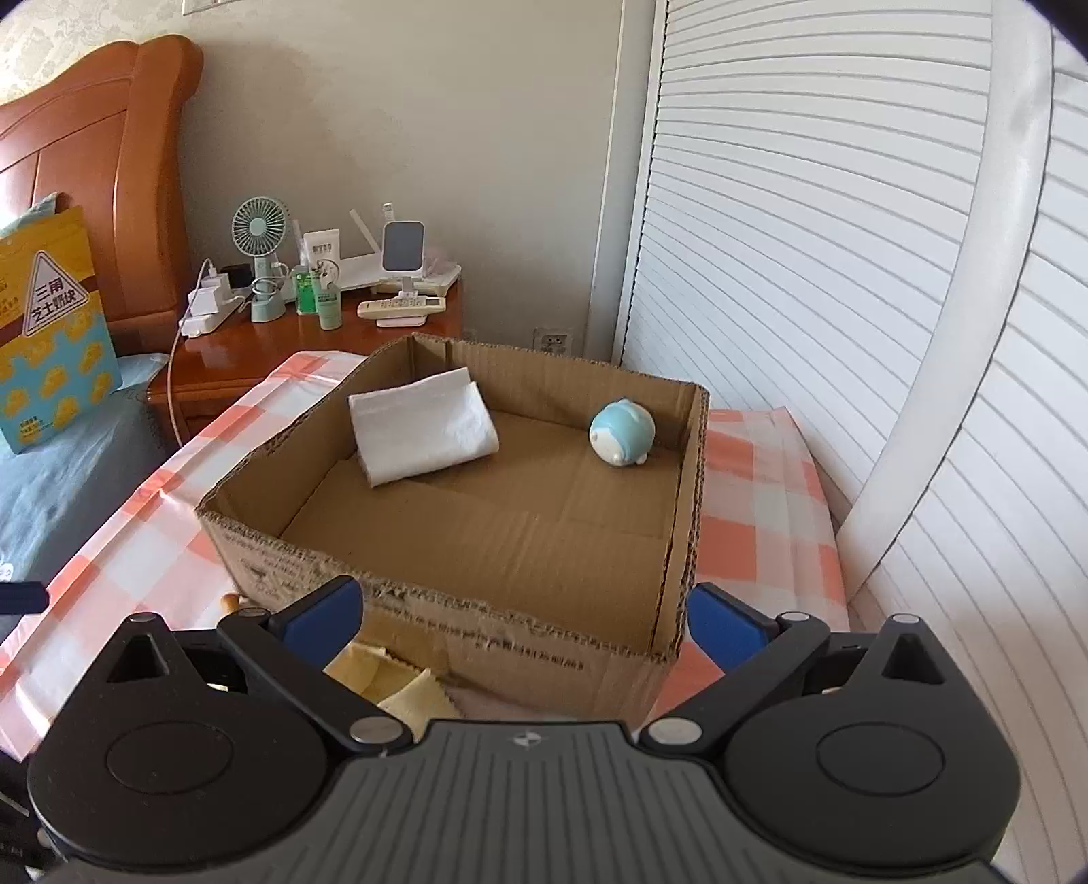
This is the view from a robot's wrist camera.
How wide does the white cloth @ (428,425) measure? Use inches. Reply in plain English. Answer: From the image, the width of the white cloth @ (428,425) is estimated at 2.6 in.
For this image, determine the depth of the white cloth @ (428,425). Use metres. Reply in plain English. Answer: From the lens, the white cloth @ (428,425) is about 0.365 m away.
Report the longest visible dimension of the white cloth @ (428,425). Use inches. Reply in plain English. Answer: The span of the white cloth @ (428,425) along its longest direction is 3.9 in.
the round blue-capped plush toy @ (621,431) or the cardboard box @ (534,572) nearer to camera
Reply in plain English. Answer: For the round blue-capped plush toy @ (621,431) versus the cardboard box @ (534,572), closer to the camera is the cardboard box.
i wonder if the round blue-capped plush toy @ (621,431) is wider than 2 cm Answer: yes
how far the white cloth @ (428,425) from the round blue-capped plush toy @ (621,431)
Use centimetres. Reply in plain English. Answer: The distance separating the white cloth @ (428,425) and the round blue-capped plush toy @ (621,431) is roughly 13.9 cm.
